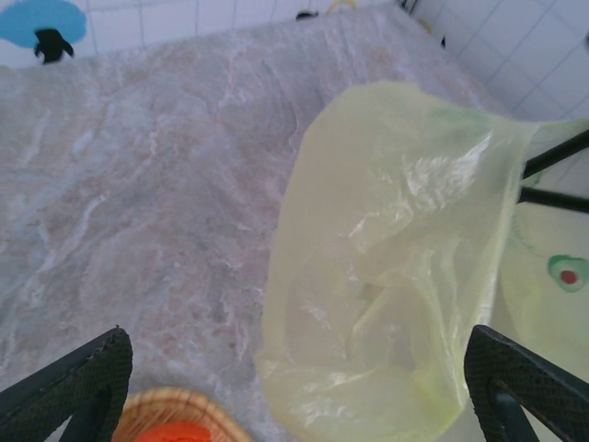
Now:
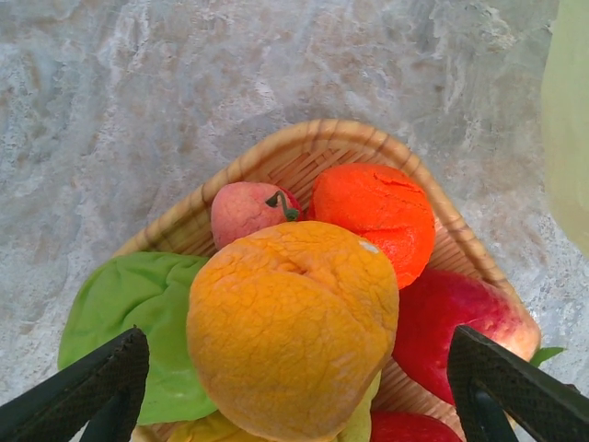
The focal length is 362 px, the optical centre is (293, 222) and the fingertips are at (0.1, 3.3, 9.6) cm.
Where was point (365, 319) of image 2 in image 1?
out of view
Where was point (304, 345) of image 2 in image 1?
out of view
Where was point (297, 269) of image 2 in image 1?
out of view
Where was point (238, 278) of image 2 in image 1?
out of view
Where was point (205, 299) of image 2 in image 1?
out of view
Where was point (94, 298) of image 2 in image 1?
out of view
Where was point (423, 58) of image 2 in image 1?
[219, 327]
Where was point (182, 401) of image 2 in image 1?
out of view
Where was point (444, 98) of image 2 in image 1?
[237, 351]
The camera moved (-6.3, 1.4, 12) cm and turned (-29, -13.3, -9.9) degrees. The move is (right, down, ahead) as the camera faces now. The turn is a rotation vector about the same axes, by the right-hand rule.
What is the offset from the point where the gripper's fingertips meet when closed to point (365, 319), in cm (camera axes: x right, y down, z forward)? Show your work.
Same point in image 1: out of view, so can't triangulate
Depth ~ 10.4 cm
Right of the camera = (x - centre x) * depth / focal length = (365 - 293) * 10.4 / 362 = 2.1 cm
Down from the camera = (y - centre y) * depth / focal length = (319 - 222) * 10.4 / 362 = 2.8 cm
Offset = (right, down, depth) - fingertips = (2.1, 2.8, 10.4) - (0.1, 3.3, 9.6) = (2.0, -0.5, 0.8) cm
Would the fingertips close on that exact spot? maybe
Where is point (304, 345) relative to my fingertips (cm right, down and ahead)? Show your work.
Same point in image 1: out of view, so can't triangulate
Depth ~ 9.8 cm
Right of the camera = (x - centre x) * depth / focal length = (304 - 293) * 9.8 / 362 = 0.3 cm
Down from the camera = (y - centre y) * depth / focal length = (345 - 222) * 9.8 / 362 = 3.3 cm
Offset = (right, down, depth) - fingertips = (0.3, 3.3, 9.8) - (0.1, 3.3, 9.6) = (0.2, 0.0, 0.2) cm
Would the fingertips close on that exact spot? yes
